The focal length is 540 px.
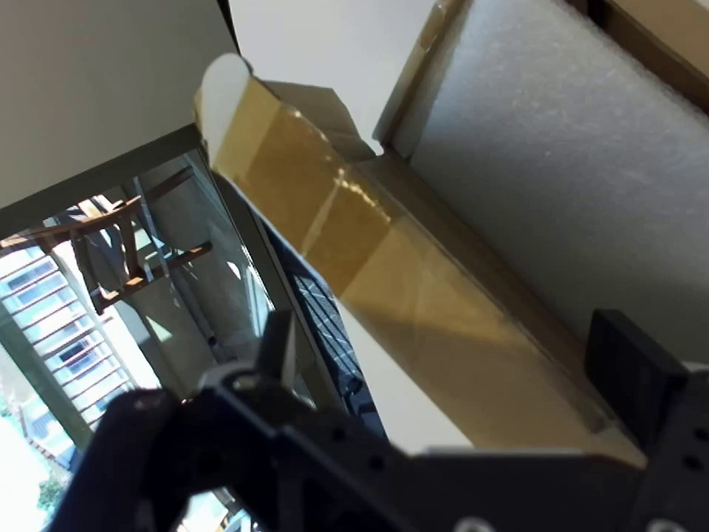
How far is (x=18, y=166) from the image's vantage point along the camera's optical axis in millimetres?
1291

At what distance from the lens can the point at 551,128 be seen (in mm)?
189

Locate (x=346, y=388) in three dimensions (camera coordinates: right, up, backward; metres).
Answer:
(-0.042, -0.642, -2.839)

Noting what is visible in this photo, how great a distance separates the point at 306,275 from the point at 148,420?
7.512 feet

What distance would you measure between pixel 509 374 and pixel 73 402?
13.792 feet

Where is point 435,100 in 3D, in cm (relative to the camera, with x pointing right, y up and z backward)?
(3.1, 6.4, -21.0)

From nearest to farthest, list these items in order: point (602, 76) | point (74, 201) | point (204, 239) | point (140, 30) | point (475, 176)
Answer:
1. point (602, 76)
2. point (475, 176)
3. point (140, 30)
4. point (74, 201)
5. point (204, 239)

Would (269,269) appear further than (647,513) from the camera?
Yes

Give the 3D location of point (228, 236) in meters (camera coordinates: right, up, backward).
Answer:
(-0.678, 0.157, -2.890)

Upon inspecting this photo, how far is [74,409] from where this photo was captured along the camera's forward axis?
371.5 centimetres

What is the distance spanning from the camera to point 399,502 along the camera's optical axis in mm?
74

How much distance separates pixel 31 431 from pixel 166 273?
1.381 meters

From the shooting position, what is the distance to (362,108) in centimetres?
36.0

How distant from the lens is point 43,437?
357.8 cm

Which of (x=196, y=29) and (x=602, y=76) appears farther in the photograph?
(x=196, y=29)

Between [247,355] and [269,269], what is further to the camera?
[247,355]

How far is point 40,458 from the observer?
3.557 m

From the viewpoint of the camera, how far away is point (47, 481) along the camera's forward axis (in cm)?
357.6

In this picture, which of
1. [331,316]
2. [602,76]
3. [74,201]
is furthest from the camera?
[331,316]

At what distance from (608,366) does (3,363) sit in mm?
4102

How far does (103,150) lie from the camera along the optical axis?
142.4 cm

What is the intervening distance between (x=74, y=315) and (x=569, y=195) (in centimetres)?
402.1

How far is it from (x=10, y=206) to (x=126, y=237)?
1.601 meters
